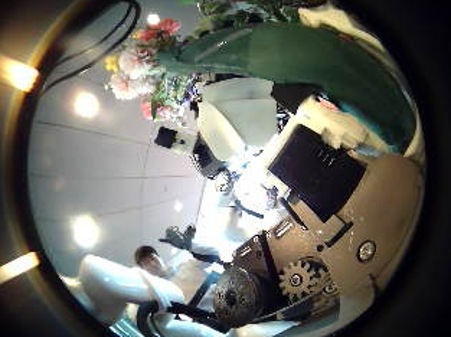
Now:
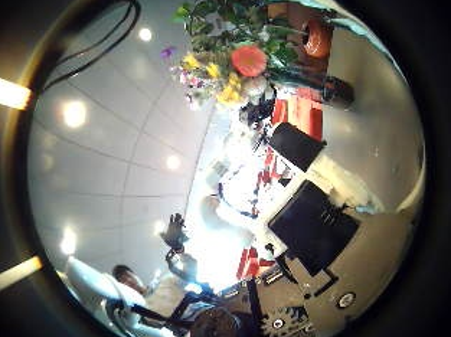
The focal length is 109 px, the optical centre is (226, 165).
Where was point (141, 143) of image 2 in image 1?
[158, 123]
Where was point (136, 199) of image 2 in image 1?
[155, 179]
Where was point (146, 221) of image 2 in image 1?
[165, 199]
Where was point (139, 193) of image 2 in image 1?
[157, 173]
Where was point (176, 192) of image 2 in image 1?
[194, 170]
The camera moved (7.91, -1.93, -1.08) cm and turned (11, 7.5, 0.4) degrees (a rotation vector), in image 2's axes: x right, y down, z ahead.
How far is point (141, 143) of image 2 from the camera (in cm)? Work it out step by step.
In image 1: (158, 123)
Lens distortion: too large to triangulate
Estimated depth ≈ 169.2 cm
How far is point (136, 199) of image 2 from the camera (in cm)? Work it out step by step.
In image 1: (155, 179)
Lens distortion: too large to triangulate
Estimated depth ≈ 171.7 cm
